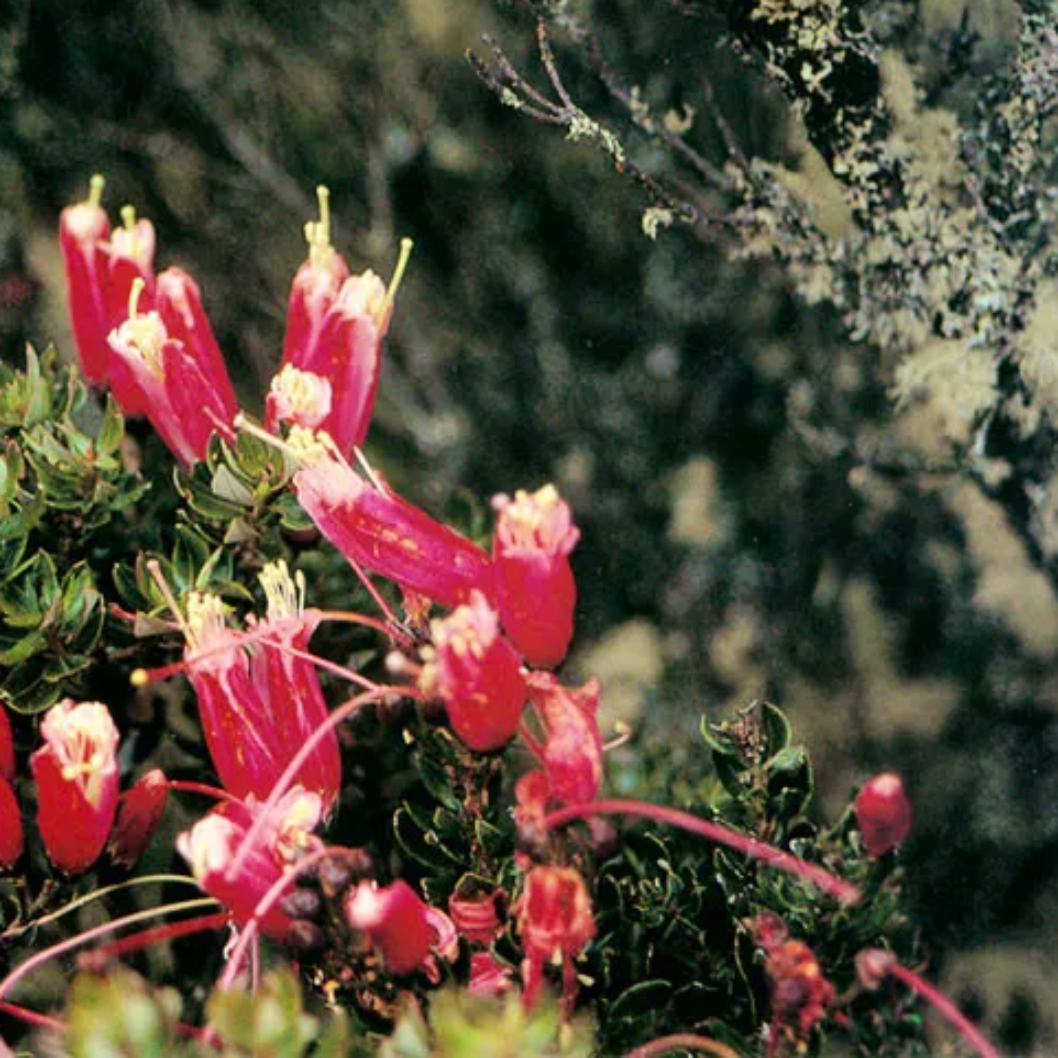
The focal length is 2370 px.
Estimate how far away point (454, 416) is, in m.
0.393
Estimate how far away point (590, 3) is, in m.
0.359
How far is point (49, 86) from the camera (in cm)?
38.6
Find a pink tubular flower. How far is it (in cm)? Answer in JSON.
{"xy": [337, 331], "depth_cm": 32.7}
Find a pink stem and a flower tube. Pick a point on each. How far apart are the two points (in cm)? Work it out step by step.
Pink stem: at (715, 836), depth ≈ 30.7 cm
Flower tube: at (260, 693), depth ≈ 30.9 cm
Offset across the image ≈ 6.2 cm
Depth offset = 30.9 - 30.7 = 0.2 cm
Distance = √(offset across the image² + depth offset²) = √(6.2² + 0.2²) = 6.2 cm
